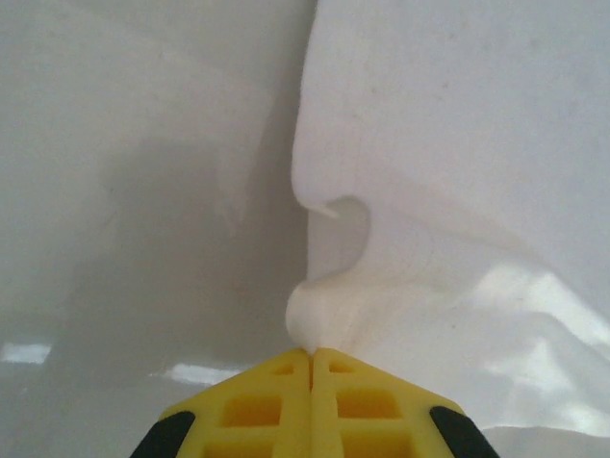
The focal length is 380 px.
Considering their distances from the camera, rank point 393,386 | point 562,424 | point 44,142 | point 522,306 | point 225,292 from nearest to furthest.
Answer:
1. point 393,386
2. point 44,142
3. point 225,292
4. point 522,306
5. point 562,424

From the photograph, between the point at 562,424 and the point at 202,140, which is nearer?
the point at 202,140

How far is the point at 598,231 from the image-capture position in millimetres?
171

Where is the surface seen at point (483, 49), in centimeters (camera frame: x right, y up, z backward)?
(6.6, 6.6, -13.8)

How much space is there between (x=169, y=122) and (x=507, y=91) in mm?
124

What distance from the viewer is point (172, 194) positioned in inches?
4.27

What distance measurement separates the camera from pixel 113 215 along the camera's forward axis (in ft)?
0.341

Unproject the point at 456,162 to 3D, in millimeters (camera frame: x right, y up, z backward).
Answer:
(56, 25, -140)

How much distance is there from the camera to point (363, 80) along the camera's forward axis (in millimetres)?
124

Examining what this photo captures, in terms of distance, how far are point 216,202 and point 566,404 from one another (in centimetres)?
17.9

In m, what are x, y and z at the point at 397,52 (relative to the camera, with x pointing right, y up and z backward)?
(0.031, 0.060, -0.127)

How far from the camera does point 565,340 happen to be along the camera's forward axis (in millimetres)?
163

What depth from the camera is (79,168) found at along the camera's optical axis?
0.327 feet

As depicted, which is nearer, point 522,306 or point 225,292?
point 225,292

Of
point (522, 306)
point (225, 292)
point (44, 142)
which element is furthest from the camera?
point (522, 306)

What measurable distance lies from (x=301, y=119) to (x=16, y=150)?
3.02 inches

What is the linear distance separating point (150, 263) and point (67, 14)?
0.067 m

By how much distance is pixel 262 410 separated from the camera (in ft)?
0.240

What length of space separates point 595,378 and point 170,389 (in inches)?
7.16

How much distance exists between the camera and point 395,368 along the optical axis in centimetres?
13.4

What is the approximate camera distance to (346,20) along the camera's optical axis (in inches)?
4.71

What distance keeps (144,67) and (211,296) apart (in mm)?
68
